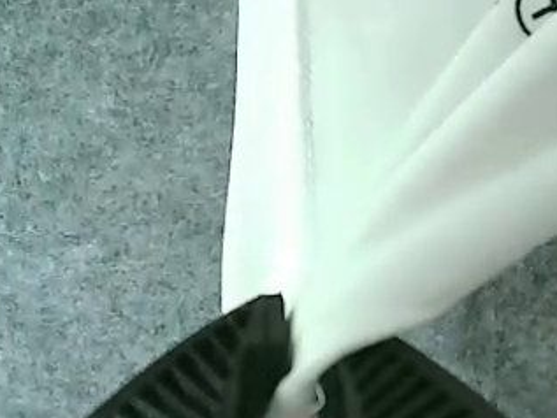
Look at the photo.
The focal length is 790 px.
Depth-wise, which is further back, the surface at x=109, y=415 or the surface at x=183, y=146?
Answer:
surface at x=183, y=146
I want to know how far the surface at x=39, y=406 is from the camera. (in millimeters)
Answer:
259
Are the camera and the surface at x=496, y=178 separated by more than 230 millimetres? Answer yes or no.
Answer:
No
Estimate the camera's range to the surface at x=41, y=317. (in millimeters)
Answer:
253
